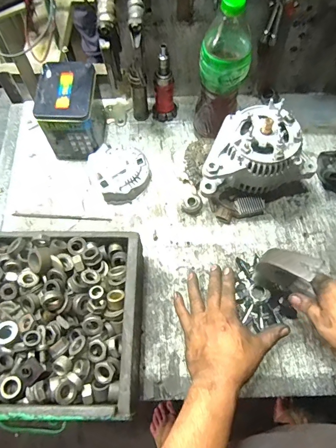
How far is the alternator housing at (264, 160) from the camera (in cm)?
59.1
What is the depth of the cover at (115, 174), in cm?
65.0
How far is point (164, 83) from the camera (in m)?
0.64
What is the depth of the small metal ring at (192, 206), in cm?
62.6
